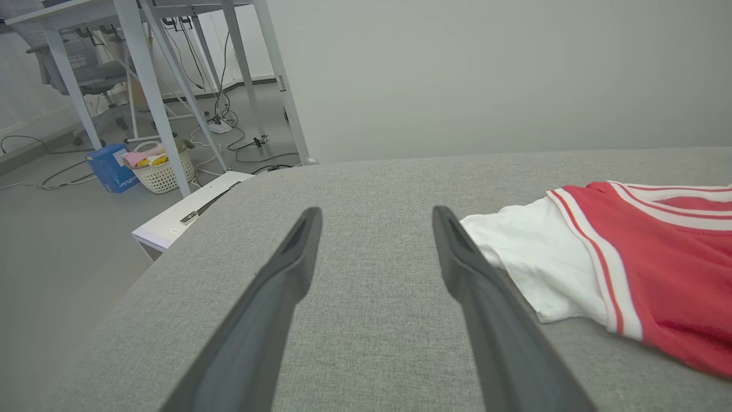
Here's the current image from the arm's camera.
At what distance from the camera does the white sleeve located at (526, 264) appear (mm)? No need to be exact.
209 mm

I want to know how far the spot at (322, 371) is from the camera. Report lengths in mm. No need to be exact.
186 mm

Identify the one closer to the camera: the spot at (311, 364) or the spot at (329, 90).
The spot at (311, 364)

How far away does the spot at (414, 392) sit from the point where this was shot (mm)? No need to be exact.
169 mm

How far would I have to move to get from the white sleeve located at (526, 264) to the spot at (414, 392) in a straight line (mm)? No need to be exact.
121 mm

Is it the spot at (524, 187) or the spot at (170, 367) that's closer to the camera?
The spot at (170, 367)

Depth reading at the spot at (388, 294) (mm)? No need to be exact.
223 mm

